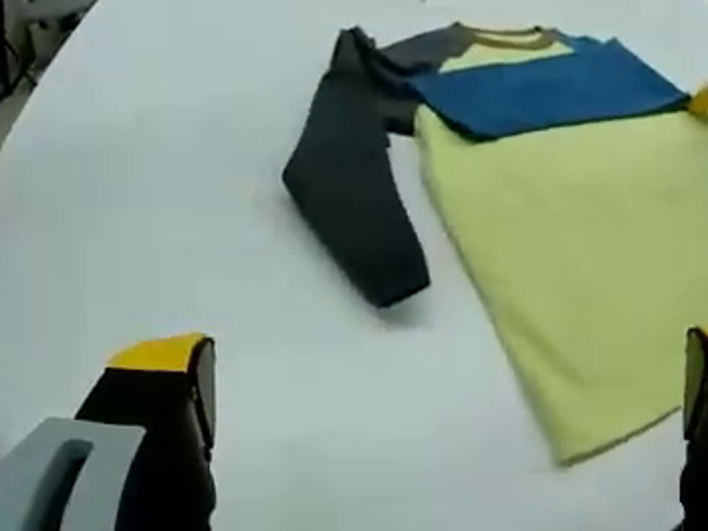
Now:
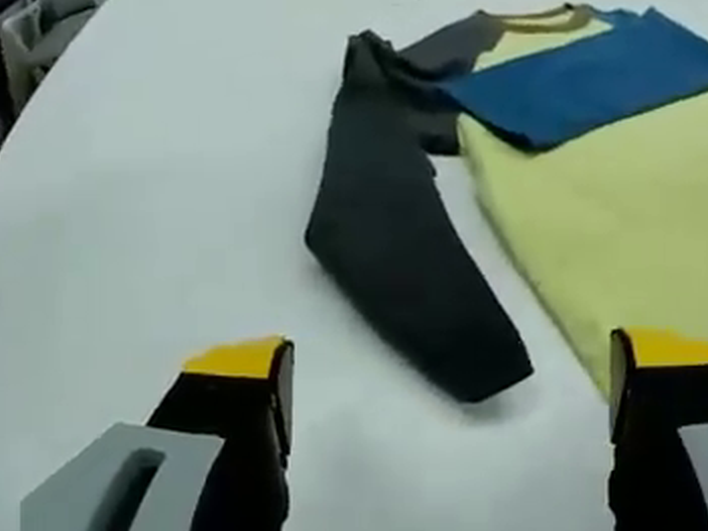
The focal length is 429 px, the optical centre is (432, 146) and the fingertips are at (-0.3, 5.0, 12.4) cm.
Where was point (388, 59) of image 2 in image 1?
[369, 53]
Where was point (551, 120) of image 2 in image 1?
[497, 118]
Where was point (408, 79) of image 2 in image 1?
[383, 72]
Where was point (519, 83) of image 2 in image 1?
[476, 87]
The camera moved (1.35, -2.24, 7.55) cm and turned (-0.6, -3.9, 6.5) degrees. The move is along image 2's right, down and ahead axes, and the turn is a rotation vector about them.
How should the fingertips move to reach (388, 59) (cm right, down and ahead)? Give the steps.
In image 1: (369, 53)
Lens distortion: small
Without the rotation = (369, 53) rotated by (0.6, 3.9, -6.5) degrees = (388, 55)
Shift in y = 55 - 59 = -4 px, too small to triangulate
Depth ≈ 31.1 cm
Right of the camera = (x - centre x) * depth / focal length = (388 - 432) * 31.1 / 429 = -3.2 cm
Down from the camera = (y - centre y) * depth / focal length = (59 - 146) * 31.1 / 429 = -6.3 cm
Offset = (right, down, depth) - fingertips = (-3.2, -6.3, 31.1) - (-0.3, 5.0, 12.4) = (-2.9, -11.3, 18.7) cm
Between the fingers? no
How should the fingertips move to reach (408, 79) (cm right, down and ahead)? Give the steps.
In image 1: (383, 72)
Lens distortion: small
Without the rotation = (383, 72) rotated by (0.6, 3.9, -6.5) degrees = (404, 72)
Shift in y = 72 - 79 = -7 px, too small to triangulate
Depth ≈ 30.2 cm
Right of the camera = (x - centre x) * depth / focal length = (408 - 432) * 30.2 / 429 = -1.7 cm
Down from the camera = (y - centre y) * depth / focal length = (79 - 146) * 30.2 / 429 = -4.7 cm
Offset = (right, down, depth) - fingertips = (-1.7, -4.7, 30.2) - (-0.3, 5.0, 12.4) = (-1.4, -9.7, 17.8) cm
Between the fingers? no
